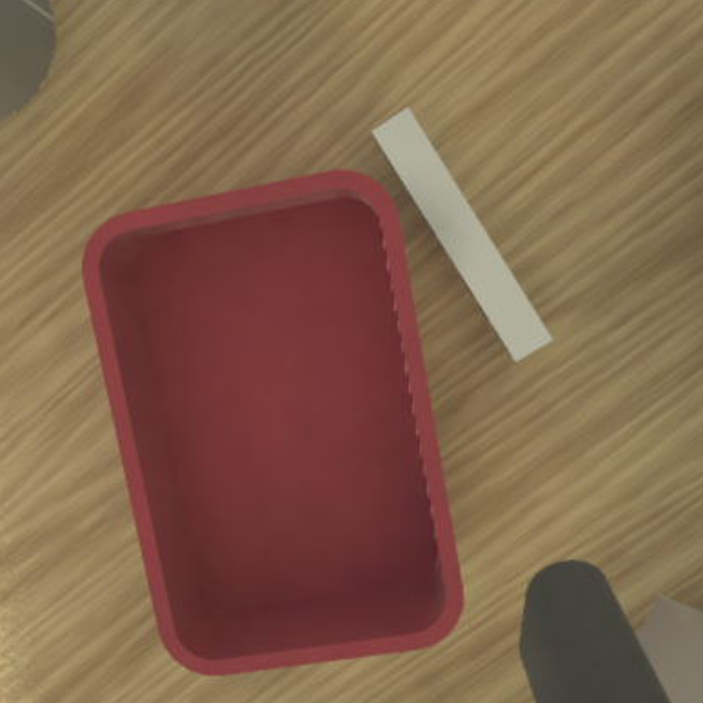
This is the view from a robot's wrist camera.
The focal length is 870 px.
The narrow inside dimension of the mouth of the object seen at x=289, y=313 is 0.077 m.
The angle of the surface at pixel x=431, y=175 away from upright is 90°.
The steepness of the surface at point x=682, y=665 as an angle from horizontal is 90°.
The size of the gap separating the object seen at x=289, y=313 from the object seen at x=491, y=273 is 0.006 m.
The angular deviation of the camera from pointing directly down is 7°.
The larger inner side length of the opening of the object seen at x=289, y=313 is 0.123 m.
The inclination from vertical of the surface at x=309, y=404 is 90°.
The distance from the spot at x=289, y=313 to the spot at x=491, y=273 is 0.061 m.
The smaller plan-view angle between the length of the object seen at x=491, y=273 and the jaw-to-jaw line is 57°.
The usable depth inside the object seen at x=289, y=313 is 0.036 m.
